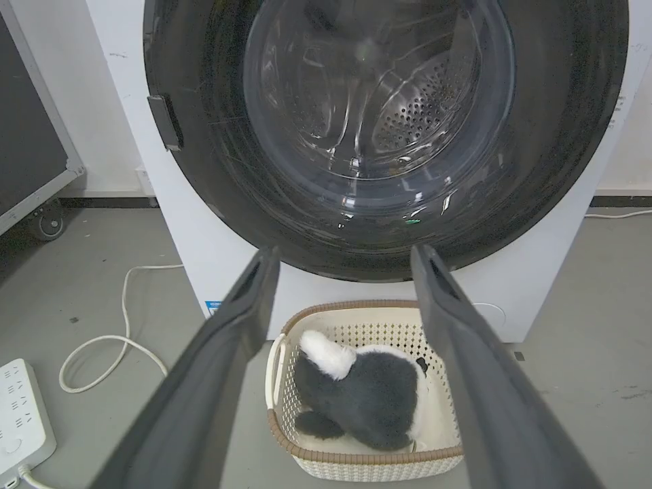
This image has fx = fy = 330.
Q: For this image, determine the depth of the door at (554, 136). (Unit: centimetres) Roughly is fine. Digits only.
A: 33
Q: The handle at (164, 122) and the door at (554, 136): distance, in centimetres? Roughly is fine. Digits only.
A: 42
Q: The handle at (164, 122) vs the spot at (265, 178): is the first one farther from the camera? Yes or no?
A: No.
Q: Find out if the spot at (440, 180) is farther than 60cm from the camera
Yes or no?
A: No.
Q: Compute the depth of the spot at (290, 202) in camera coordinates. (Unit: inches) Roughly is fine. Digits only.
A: 18
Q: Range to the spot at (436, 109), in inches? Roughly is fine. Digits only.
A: 16
